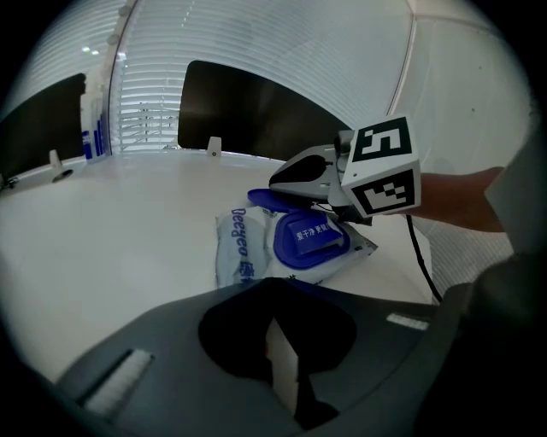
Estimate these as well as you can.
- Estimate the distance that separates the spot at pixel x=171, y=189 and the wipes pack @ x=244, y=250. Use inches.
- 6.3 in
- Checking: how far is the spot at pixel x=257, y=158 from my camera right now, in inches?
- 16.0 in
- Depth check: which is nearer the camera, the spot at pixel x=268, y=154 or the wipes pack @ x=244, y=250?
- The wipes pack @ x=244, y=250
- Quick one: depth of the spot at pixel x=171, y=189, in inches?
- 6.7 in
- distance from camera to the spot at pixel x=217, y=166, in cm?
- 28.1 cm
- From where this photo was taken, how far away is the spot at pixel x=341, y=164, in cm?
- 13.8 cm
